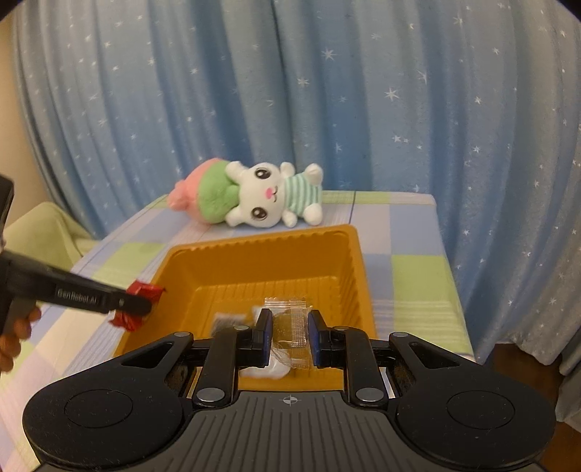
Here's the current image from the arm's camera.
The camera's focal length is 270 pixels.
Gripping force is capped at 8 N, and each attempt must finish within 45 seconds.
Input: The red packet at (131, 322): more than 10 cm from the lens or not? (yes/no)
Output: yes
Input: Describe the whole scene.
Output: An open tan box sits on a pastel checked cloth, with soft toys behind it and a blue star-patterned curtain in the background. A black gripper fills the bottom of the view, with a clear, shiny item between its fingers. At the left, a hand is beside another black gripper that holds a small red item near the box.
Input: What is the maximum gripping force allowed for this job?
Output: 8 N
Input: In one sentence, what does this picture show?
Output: Two black grippers are working around an open tan box on a pastel checked surface, with plush toys and a blue curtain behind it.
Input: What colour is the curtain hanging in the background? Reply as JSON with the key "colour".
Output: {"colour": "blue"}
